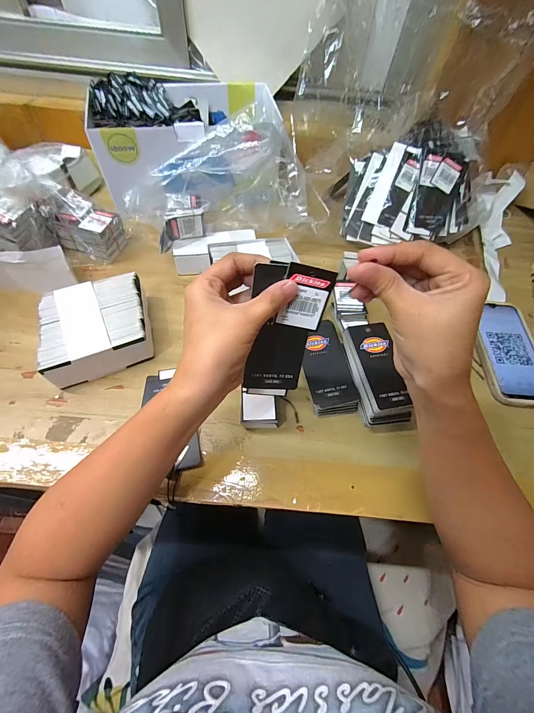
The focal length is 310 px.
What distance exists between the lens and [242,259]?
22.5cm

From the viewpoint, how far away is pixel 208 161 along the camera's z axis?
441 millimetres

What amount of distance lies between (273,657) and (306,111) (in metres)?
0.647

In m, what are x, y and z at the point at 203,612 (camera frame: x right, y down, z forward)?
(-0.068, 0.272, 0.327)

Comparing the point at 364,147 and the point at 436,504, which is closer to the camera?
the point at 436,504

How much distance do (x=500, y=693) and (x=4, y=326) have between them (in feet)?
1.913

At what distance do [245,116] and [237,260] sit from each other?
31.8 cm

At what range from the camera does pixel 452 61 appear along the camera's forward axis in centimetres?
45.5

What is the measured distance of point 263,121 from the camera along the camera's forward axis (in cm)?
42.5

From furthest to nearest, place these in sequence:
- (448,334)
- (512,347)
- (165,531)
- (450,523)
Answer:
1. (165,531)
2. (512,347)
3. (450,523)
4. (448,334)

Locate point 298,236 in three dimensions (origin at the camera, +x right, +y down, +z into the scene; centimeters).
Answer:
(5.0, -19.2, 49.5)

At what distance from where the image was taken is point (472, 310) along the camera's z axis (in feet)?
0.617

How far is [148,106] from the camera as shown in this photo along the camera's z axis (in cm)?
43.9

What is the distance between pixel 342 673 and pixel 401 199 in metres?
0.551

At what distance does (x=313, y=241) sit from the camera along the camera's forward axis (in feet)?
1.723

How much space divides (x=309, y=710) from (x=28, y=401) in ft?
1.249

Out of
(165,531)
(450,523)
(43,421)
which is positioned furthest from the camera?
(165,531)

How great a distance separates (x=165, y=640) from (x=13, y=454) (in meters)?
0.254

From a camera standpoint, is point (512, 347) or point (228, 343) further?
point (512, 347)

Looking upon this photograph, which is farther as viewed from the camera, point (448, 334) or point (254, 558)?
point (254, 558)

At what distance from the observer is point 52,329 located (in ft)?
1.122

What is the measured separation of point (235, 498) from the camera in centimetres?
31.3

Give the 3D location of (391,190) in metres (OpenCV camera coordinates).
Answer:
(0.191, -0.254, 0.471)
